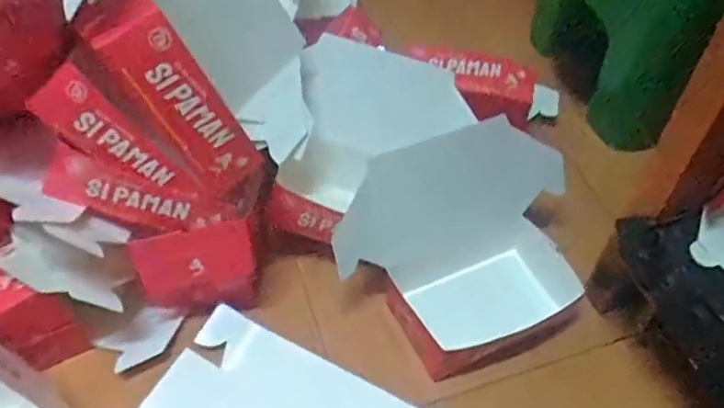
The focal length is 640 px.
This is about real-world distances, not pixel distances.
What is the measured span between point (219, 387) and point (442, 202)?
1.002ft

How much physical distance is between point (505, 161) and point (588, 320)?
7.54 inches

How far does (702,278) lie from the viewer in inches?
22.30

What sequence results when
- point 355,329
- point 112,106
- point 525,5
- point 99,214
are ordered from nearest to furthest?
1. point 112,106
2. point 99,214
3. point 355,329
4. point 525,5

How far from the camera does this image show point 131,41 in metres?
0.50

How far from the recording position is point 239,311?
0.70 metres

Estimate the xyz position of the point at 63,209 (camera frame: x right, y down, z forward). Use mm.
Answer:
(-270, 5, 579)

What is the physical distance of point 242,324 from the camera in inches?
26.71

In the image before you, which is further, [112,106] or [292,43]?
[292,43]

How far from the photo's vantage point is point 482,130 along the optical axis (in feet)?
2.29

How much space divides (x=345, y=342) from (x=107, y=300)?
248mm

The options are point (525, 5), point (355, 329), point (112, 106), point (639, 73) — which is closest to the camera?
point (112, 106)

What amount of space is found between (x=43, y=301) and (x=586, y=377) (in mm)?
524

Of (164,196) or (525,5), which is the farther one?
(525,5)

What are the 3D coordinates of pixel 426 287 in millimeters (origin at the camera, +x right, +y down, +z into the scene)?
(72, 93, 712)

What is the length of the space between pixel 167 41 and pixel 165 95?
4.3cm

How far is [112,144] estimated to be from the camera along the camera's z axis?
56.2 cm

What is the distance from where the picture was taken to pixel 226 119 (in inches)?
22.23

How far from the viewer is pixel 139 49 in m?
0.51

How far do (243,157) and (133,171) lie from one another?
9.8 centimetres

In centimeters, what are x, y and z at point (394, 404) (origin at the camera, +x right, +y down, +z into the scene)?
(3.2, 19.7, 62.7)

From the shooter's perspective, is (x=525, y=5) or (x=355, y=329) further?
(x=525, y=5)

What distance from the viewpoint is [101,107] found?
0.55 metres
